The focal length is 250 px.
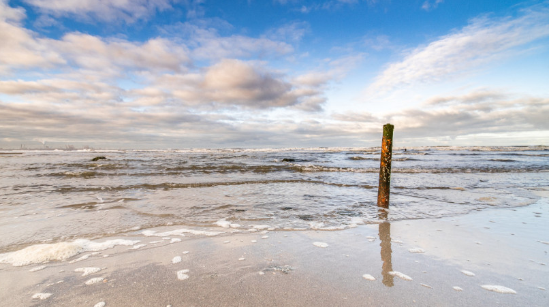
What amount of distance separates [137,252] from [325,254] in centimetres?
276

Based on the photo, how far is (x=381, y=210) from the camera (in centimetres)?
622

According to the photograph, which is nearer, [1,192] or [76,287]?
[76,287]

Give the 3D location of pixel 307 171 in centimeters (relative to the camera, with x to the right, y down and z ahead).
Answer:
(210, 128, 1638)

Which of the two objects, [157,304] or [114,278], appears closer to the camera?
[157,304]

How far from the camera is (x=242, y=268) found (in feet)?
9.82

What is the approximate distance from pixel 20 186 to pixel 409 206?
13798 mm

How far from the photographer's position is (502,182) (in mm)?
11418

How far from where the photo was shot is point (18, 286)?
7.92ft

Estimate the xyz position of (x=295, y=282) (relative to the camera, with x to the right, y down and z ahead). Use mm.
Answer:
(224, 1429, 2672)

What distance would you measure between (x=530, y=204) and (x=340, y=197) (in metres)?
4.66

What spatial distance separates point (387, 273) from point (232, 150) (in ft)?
209

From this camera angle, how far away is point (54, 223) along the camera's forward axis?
15.2 feet

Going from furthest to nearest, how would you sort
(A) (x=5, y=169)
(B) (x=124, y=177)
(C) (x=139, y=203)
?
(A) (x=5, y=169), (B) (x=124, y=177), (C) (x=139, y=203)

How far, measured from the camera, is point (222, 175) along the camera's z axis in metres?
13.6

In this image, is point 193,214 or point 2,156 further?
point 2,156

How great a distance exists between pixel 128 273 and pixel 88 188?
26.0ft

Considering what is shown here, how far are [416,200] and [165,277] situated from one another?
7.32 metres

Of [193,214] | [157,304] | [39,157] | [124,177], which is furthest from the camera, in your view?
[39,157]

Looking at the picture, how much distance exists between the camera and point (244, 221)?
5.15 metres

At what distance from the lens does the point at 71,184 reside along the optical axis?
9.70m

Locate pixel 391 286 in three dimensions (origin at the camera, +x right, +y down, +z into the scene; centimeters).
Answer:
(124, 143, 266)

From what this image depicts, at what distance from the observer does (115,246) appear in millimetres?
3641
